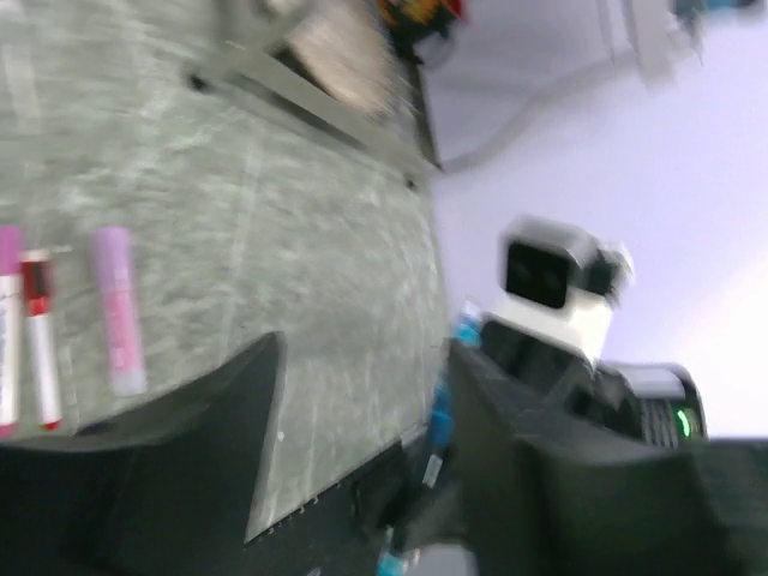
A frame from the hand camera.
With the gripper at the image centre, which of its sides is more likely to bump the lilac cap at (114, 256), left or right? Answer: left
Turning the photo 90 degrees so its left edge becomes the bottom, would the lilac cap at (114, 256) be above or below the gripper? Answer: below
